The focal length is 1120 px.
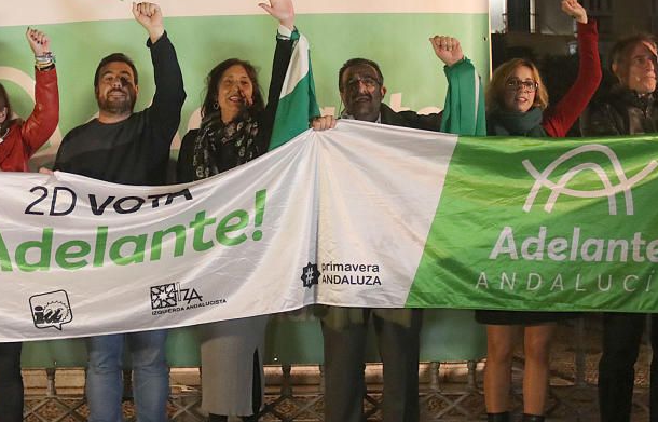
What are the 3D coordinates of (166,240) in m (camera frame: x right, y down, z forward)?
(-0.78, 0.14, 5.36)

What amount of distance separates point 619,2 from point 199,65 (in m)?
34.7

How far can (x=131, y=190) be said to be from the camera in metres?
5.35

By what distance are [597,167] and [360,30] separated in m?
1.64

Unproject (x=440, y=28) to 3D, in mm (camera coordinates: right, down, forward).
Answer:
(642, -1053, 6499)

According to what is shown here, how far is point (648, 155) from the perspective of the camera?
18.4ft

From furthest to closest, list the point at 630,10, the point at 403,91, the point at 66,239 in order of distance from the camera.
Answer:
the point at 630,10 → the point at 403,91 → the point at 66,239

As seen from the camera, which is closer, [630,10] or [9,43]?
[9,43]

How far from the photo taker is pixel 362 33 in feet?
21.2

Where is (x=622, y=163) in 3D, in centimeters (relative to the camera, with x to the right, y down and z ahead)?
(144, -23, 561)

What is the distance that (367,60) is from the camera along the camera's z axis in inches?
233

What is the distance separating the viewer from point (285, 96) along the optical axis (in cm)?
569

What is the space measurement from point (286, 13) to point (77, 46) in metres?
1.34

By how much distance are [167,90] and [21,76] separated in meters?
1.13

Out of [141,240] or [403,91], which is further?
[403,91]

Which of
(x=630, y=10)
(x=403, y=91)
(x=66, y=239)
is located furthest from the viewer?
(x=630, y=10)

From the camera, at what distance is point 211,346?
5.59 metres

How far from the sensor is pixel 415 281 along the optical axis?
218 inches

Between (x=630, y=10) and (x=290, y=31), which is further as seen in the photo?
(x=630, y=10)

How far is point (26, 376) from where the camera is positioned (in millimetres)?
7162

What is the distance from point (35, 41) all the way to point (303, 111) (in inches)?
57.4

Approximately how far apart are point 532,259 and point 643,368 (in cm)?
457

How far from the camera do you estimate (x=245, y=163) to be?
5502 millimetres
